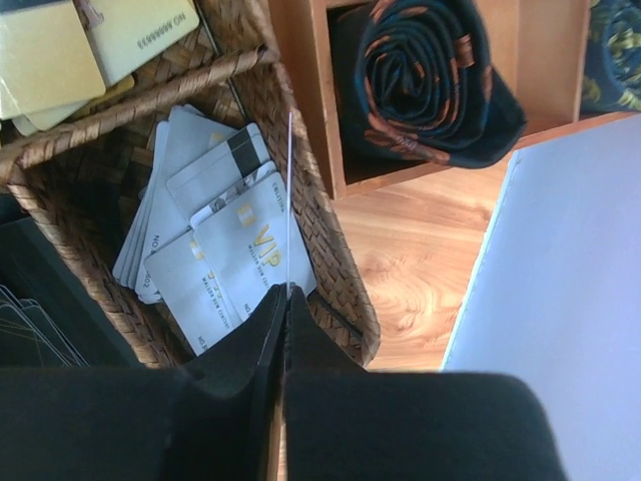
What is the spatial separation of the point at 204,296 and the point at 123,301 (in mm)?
51

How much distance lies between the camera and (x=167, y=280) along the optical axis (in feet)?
0.665

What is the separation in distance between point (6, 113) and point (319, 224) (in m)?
0.140

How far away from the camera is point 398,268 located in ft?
1.024

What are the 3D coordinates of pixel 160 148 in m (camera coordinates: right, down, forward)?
(-0.070, -0.040, 0.186)

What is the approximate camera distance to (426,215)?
0.309 m

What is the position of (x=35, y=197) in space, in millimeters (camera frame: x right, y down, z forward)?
(-88, -13, 129)

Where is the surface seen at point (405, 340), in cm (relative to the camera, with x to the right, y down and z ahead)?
(6.6, 7.8, 34.0)

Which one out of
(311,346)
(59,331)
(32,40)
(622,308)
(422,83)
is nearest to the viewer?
(311,346)

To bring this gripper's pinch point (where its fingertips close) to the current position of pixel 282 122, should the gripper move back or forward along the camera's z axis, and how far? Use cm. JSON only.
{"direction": "forward", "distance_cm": 2.9}

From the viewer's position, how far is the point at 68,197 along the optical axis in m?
0.185

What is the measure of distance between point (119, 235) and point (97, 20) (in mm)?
96

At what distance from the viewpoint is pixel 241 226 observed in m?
0.215

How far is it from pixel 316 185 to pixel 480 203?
19.8 centimetres

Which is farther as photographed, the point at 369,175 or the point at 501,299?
the point at 501,299

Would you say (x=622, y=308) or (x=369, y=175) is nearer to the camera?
(x=369, y=175)

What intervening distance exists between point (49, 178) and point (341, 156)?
0.126 meters

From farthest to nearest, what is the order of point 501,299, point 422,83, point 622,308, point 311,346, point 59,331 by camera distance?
point 501,299, point 622,308, point 422,83, point 59,331, point 311,346

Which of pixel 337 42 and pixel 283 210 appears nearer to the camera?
pixel 337 42

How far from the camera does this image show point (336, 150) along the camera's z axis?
8.03 inches

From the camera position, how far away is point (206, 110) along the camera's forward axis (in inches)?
8.41

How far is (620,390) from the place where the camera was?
11.86 inches

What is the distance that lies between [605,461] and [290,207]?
0.282 m

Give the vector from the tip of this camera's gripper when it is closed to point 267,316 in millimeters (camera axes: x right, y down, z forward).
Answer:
(-2, 1, -38)

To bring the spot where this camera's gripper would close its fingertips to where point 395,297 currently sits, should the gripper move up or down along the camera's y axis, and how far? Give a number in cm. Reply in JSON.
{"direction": "down", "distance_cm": 2.3}

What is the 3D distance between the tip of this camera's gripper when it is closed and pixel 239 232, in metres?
0.076

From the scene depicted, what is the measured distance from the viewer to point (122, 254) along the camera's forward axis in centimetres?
19.0
